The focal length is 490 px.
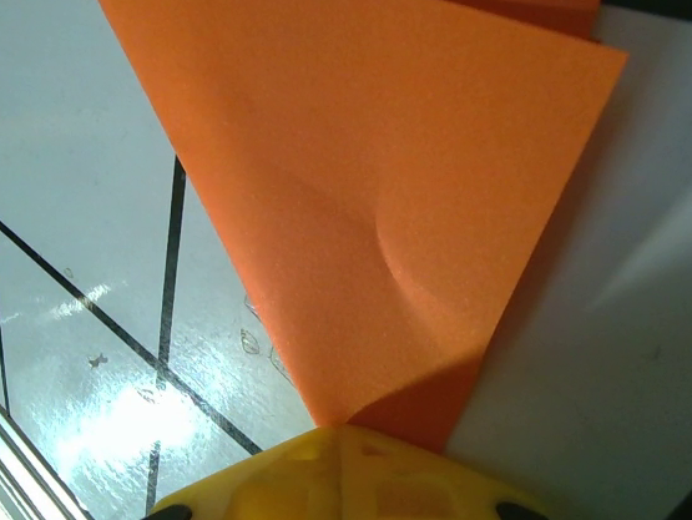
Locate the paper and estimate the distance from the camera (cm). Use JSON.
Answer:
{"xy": [355, 178], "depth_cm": 7.1}

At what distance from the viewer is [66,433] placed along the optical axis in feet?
0.580

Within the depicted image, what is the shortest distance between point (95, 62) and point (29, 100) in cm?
3.7

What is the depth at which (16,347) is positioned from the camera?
0.604ft

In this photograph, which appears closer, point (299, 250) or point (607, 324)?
point (607, 324)

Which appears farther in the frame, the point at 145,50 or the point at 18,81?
the point at 18,81

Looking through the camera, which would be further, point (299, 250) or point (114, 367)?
point (114, 367)

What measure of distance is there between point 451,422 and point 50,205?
0.125 m

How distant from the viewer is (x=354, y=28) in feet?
0.213

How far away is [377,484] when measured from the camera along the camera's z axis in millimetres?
69

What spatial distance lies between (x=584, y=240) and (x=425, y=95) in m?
0.026

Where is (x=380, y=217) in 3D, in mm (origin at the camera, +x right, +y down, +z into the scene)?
(5, -6, 71)

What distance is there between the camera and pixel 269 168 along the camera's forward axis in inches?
3.16

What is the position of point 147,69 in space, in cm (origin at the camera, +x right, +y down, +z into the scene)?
(-3.7, -3.5, 9.1)

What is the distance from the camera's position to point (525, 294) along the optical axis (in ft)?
0.217

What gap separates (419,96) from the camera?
0.063 meters

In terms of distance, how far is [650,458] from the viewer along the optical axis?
6.2cm
